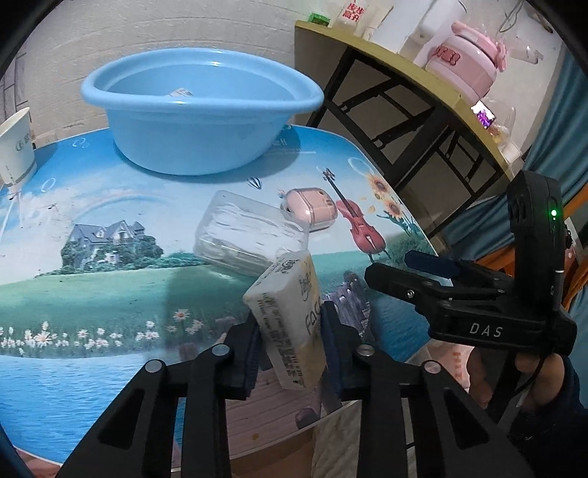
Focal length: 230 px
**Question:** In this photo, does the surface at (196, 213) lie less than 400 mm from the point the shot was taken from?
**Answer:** yes

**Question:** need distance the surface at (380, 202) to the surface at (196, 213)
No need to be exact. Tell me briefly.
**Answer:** About 234 mm.

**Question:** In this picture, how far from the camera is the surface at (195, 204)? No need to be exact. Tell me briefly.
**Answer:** About 180 mm.

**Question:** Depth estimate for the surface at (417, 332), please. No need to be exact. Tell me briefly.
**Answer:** That's 187 mm.

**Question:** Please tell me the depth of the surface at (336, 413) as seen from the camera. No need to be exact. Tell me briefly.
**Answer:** Maybe 125 mm.

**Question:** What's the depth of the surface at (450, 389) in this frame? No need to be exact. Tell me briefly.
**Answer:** About 50 mm from the camera.

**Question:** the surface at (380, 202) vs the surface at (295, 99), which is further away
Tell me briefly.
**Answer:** Probably the surface at (380, 202).

